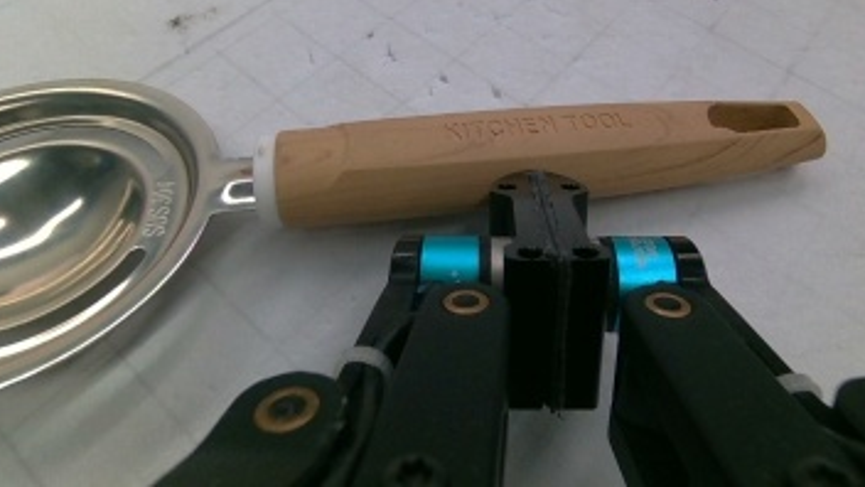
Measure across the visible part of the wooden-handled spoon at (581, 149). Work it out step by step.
Actual size ≈ 12.1 cm
Edge pixels: (253, 183), (820, 126)
Apparent size = √((820 − 253)² + (183 − 126)²) = 570 px
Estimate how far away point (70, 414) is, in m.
0.093
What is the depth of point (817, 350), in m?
0.107
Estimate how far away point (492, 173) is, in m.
0.095
